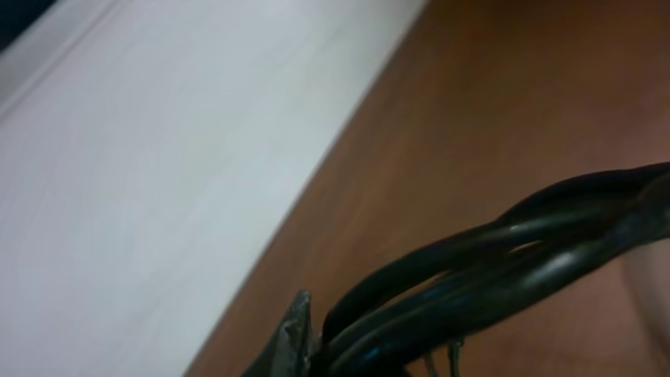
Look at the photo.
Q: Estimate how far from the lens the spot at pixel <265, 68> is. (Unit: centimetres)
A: 49.1 cm
